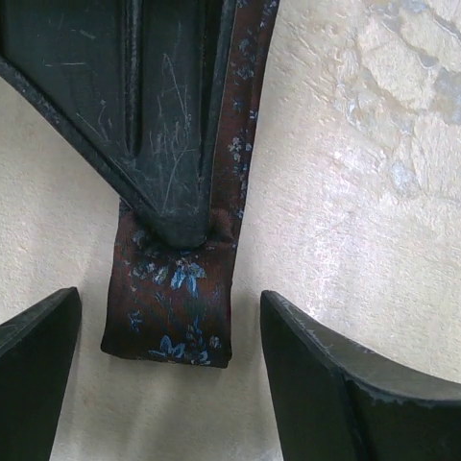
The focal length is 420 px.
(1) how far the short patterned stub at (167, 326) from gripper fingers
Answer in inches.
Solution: 0.4 inches
